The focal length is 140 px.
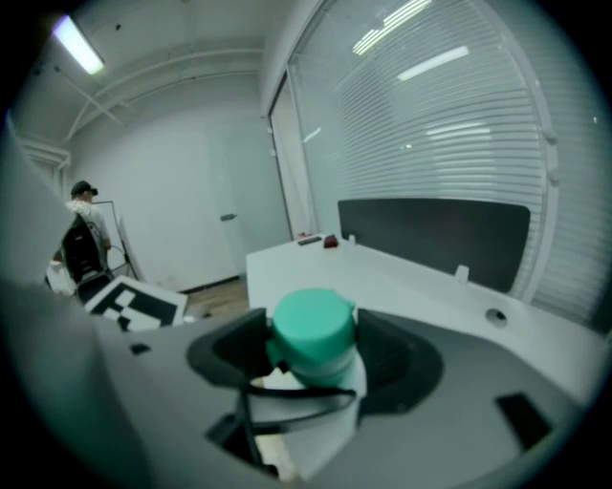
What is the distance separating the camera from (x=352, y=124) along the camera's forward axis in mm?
574

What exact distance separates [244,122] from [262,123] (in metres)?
0.25

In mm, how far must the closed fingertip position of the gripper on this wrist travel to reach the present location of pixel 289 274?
513

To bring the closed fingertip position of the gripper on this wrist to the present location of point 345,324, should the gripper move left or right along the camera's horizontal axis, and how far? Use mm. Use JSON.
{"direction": "right", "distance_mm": 29}

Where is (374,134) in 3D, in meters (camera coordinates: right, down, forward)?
(0.277, -0.454, 0.497)

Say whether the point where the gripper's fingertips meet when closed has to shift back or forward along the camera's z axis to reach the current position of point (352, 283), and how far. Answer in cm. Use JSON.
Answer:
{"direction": "forward", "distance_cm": 36.8}

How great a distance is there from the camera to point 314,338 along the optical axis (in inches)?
2.77

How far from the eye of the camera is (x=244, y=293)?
5.871 ft

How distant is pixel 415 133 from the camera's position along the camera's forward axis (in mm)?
353

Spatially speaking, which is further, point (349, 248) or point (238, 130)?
point (238, 130)

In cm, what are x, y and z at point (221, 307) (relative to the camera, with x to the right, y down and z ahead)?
(-110.0, 83.2, 156.0)

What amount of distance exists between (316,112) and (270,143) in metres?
1.24

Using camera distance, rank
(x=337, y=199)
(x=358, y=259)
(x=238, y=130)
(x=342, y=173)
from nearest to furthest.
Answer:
(x=358, y=259) < (x=342, y=173) < (x=337, y=199) < (x=238, y=130)

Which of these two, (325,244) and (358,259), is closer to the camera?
(358,259)

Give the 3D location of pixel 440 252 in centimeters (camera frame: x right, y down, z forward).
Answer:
(43.6, 3.8, 38.0)

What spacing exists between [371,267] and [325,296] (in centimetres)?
50.2

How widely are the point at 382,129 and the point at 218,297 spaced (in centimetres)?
238.1

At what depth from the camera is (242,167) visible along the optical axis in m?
1.68

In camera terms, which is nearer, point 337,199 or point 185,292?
point 337,199

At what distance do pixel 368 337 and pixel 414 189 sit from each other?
55.8 cm

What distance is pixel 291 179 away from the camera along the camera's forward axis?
7.304 ft

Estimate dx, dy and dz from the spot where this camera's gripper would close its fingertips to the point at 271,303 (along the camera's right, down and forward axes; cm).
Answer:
(-11.5, 14.9, 33.1)

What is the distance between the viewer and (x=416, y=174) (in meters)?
0.41

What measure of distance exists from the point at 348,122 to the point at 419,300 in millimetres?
807

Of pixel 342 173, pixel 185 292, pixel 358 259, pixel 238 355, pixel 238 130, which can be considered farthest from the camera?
pixel 185 292

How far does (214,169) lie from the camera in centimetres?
155.4

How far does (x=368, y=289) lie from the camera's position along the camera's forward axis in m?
0.42
